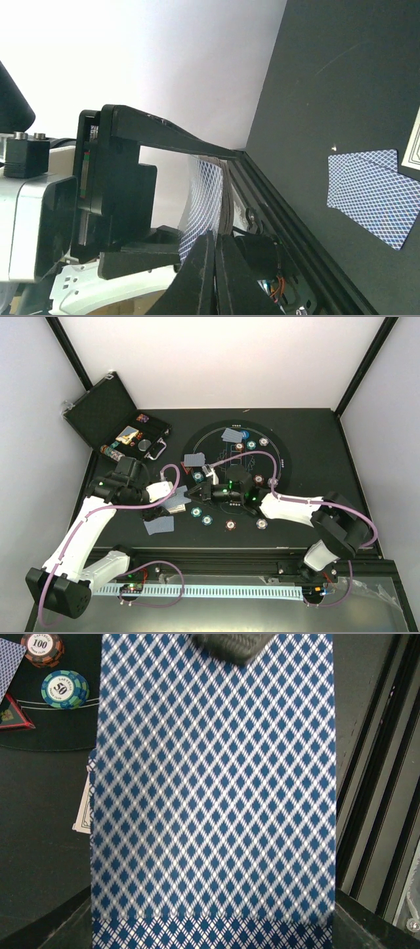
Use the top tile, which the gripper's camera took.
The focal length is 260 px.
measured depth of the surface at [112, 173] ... 6.5in
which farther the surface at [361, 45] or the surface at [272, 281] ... The surface at [272, 281]
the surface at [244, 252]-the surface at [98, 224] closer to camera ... The surface at [98, 224]
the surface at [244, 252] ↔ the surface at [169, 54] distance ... 16.0in
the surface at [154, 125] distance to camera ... 6.2in
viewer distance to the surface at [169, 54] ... 20.7in
